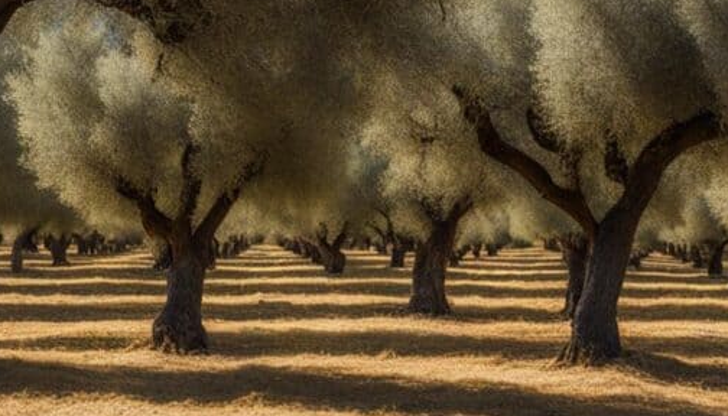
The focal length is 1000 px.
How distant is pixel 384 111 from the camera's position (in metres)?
18.3

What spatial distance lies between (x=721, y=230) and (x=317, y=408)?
43.2m

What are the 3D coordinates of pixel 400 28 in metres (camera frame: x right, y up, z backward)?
(0.42, 2.05, -11.36)

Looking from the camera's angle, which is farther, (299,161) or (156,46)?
(299,161)

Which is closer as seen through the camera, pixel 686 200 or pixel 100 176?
pixel 100 176

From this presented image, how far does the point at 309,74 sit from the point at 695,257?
225 ft

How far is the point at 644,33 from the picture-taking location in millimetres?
16670

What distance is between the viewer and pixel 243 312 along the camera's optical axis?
30.9 metres

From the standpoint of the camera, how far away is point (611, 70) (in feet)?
54.6

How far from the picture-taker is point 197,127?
65.2ft

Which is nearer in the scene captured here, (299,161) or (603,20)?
(603,20)

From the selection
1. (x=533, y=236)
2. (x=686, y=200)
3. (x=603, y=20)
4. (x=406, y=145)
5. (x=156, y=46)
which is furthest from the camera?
(x=533, y=236)

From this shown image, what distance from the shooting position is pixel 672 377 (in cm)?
1788

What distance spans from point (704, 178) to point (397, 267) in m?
41.7

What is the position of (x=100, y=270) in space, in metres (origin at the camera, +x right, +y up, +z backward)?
(-14.95, -3.56, -57.04)

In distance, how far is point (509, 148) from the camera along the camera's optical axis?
62.9 ft

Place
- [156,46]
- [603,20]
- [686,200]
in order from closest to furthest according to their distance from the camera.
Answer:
[156,46]
[603,20]
[686,200]

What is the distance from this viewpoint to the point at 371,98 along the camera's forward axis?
16494 mm

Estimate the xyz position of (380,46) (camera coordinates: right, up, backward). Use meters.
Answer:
(0.19, 1.83, -11.30)

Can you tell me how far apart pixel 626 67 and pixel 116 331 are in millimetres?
14461

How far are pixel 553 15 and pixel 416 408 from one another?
719cm

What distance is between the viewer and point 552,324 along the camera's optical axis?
29039 millimetres

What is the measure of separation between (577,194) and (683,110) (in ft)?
10.2
